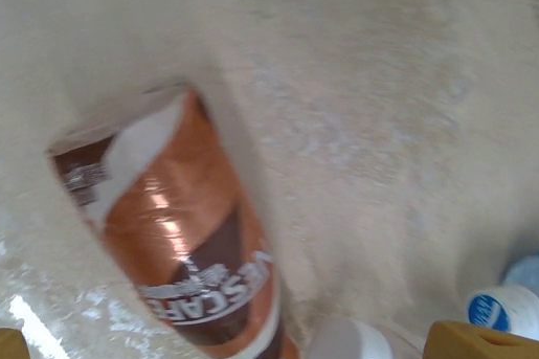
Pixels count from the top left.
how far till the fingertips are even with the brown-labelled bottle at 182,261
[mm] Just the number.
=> 41
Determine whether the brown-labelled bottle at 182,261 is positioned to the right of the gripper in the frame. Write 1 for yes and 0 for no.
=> 0
